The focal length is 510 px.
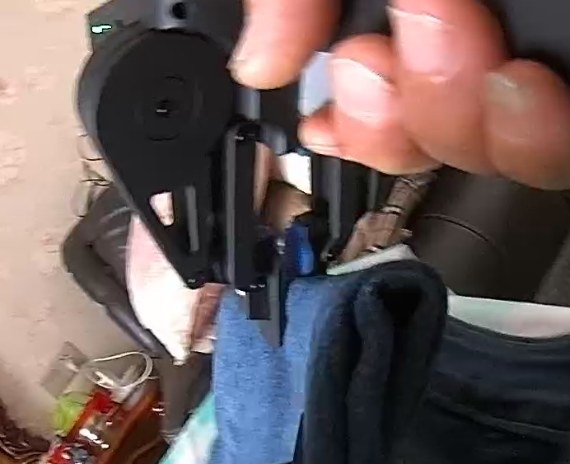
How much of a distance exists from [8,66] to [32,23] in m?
0.174

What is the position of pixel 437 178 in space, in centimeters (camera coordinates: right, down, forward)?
(26.1, -9.7, 85.2)

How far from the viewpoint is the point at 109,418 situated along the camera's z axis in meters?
1.228

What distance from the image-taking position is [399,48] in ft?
0.252

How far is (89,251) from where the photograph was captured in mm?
1326

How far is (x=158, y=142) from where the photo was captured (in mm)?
133

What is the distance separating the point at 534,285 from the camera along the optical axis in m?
0.757

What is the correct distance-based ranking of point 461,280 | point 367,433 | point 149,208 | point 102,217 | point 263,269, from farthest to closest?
point 102,217 → point 461,280 → point 263,269 → point 149,208 → point 367,433

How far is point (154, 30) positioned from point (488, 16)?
0.078 meters

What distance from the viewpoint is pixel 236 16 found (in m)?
0.110

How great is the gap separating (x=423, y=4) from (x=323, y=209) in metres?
0.133

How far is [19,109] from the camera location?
1.487m

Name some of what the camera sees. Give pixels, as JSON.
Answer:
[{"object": "jeans", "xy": [557, 404]}]

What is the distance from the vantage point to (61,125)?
1.528m

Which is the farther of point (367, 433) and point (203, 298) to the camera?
point (203, 298)

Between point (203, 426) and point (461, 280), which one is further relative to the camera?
point (461, 280)

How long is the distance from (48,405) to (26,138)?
2.782ft

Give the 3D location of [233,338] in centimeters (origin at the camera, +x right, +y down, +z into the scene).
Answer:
(-2.4, 4.7, 22.6)
